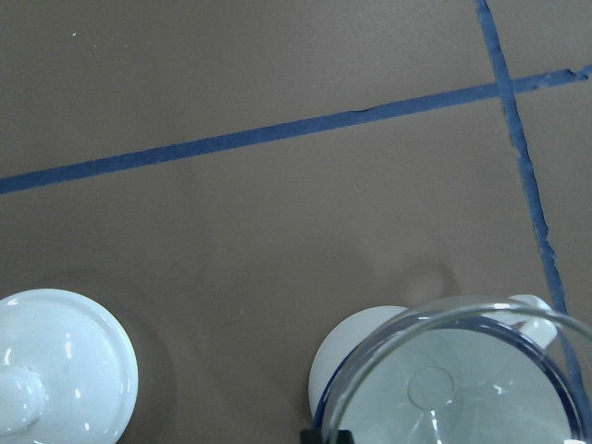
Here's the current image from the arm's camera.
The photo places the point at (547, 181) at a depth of 281 millimetres.
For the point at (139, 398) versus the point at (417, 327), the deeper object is the point at (139, 398).
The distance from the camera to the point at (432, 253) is 275 millimetres.
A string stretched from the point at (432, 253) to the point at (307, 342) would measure 97 millimetres.
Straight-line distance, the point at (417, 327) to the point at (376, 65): 178 millimetres.
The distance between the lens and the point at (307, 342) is 267 millimetres.
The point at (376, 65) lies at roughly 283 millimetres from the camera.
